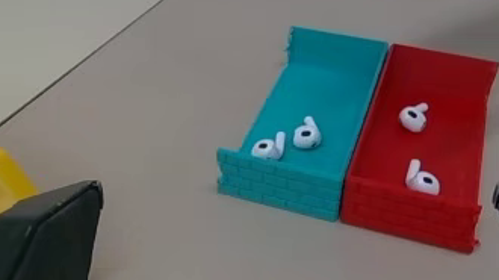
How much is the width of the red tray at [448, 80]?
Approx. 7.1 centimetres
